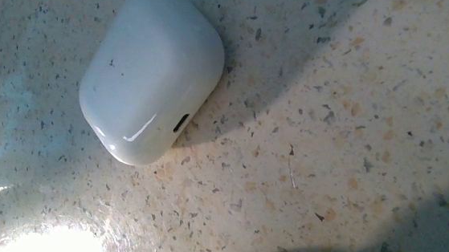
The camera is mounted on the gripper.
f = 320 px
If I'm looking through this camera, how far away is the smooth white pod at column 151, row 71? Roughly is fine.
About 10cm
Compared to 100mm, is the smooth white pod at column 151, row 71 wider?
No
